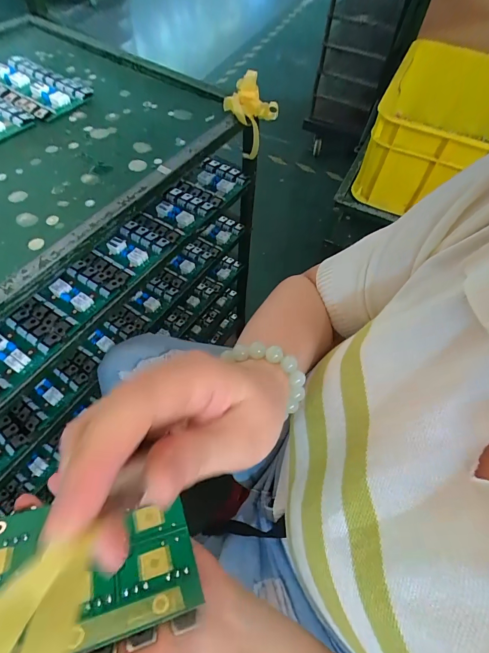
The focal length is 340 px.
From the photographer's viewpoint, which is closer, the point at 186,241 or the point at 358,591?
the point at 358,591

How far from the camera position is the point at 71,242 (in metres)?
0.374

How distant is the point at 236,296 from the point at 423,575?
0.786 meters

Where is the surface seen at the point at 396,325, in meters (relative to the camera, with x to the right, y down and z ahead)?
(0.107, 0.000, 0.239)

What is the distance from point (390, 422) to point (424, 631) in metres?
0.102

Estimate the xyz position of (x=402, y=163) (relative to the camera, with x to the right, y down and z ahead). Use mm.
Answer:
(325, -337, 705)

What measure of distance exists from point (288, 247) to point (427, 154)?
37.67 inches

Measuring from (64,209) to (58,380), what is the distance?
26.4cm

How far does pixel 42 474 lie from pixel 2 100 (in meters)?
0.586

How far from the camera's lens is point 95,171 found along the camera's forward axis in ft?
1.476

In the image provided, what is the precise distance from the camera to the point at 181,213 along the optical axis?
21.73 inches

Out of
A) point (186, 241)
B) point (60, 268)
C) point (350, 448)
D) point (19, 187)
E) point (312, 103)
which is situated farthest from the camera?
point (312, 103)

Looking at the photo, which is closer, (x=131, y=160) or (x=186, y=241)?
(x=131, y=160)

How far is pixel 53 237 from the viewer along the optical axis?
15.42 inches

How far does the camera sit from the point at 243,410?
16.2 centimetres

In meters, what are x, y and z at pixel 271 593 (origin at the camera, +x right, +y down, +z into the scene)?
(0.033, 0.326, 0.417)

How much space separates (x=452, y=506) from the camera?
179 millimetres

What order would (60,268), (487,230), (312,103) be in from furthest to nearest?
(312,103) > (60,268) > (487,230)

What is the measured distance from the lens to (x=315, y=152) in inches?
68.59

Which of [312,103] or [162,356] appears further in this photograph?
[312,103]

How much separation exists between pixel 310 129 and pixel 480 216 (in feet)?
5.814

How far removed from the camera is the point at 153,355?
47.9cm

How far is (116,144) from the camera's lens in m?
0.482
